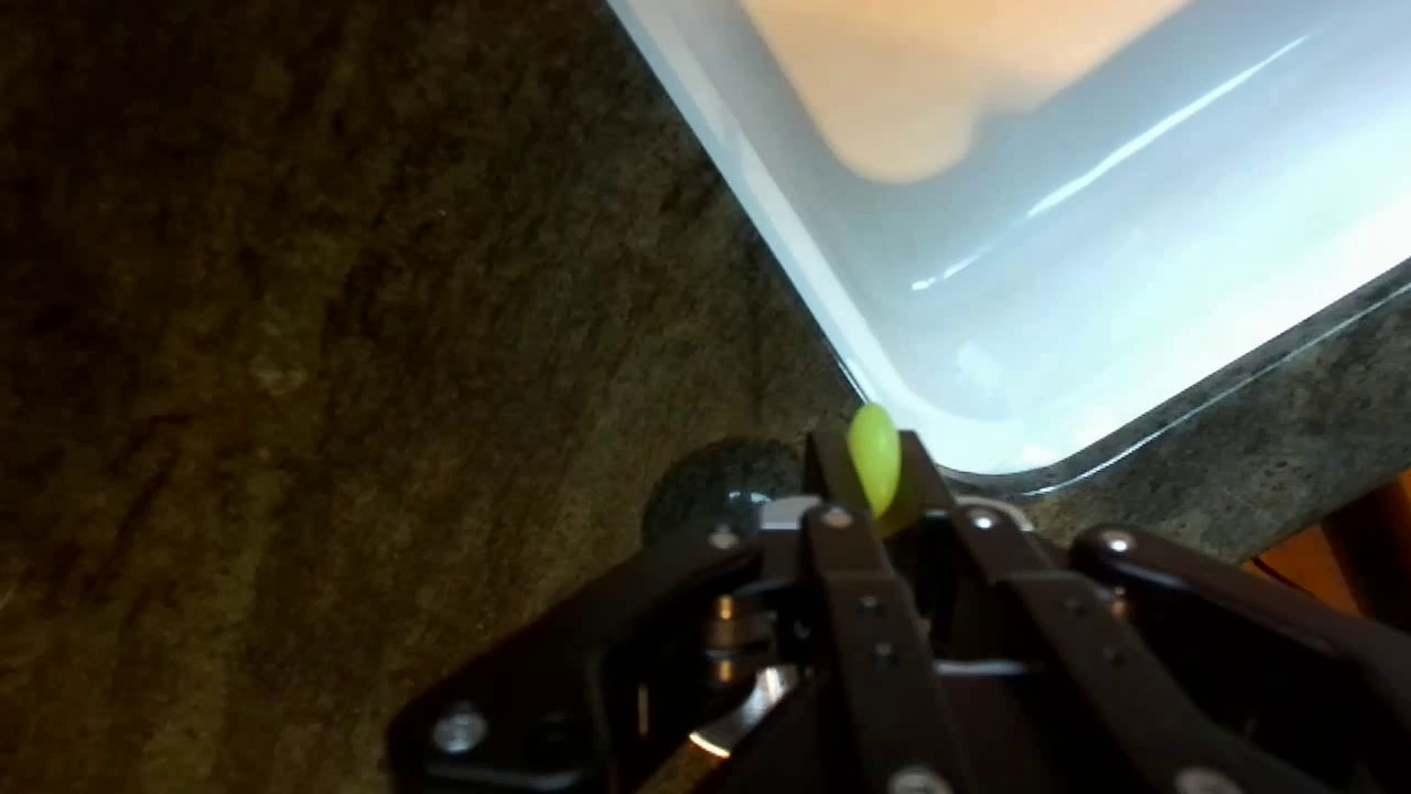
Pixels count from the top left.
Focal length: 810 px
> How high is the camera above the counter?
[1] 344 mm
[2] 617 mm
1
